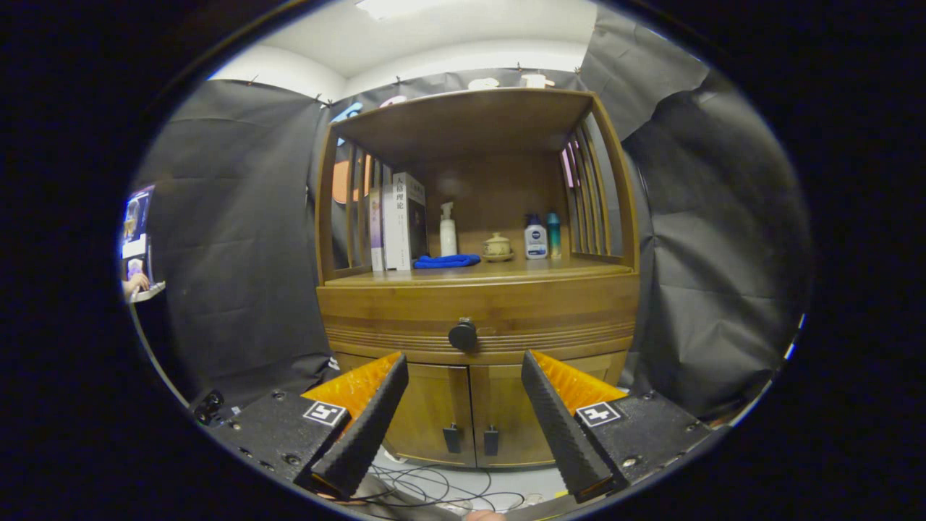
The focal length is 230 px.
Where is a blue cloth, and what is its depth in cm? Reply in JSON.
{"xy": [451, 261], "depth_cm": 56.8}
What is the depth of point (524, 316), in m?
0.304
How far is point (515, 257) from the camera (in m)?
0.666
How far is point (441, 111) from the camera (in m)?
0.399
